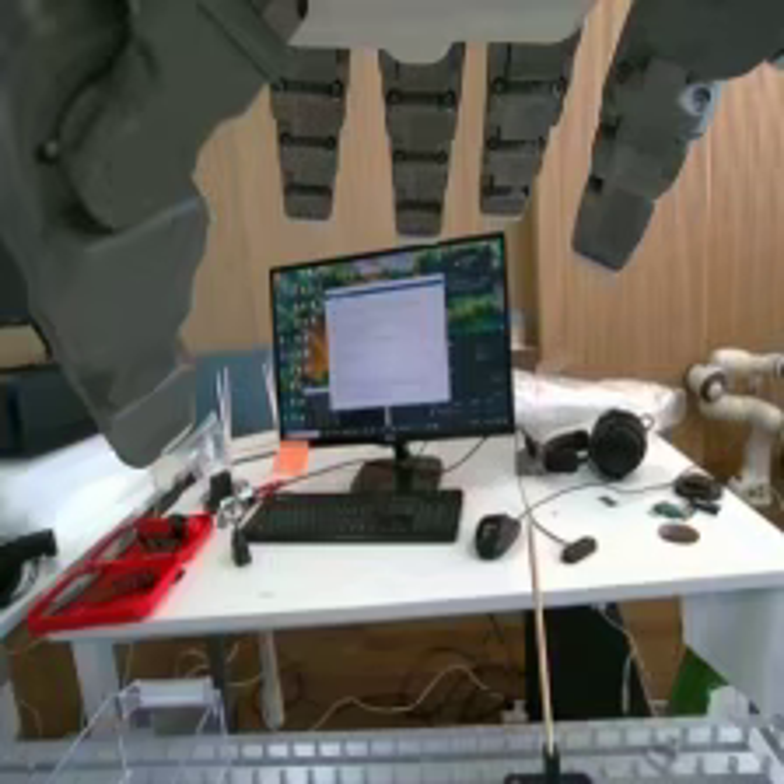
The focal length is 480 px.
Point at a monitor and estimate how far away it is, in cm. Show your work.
Pixel: (393, 341)
Endpoints: (278, 360), (505, 341)
Apparent span = √((505 - 278)² + (360 - 341)²) = 228 px
True span ≈ 52.3 cm
Distance from the camera = focal length · true span / apparent span = 480 · 52.3 / 228 = 110.1 cm
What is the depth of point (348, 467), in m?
1.22
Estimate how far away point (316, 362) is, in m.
1.11
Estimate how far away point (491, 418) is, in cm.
102.5
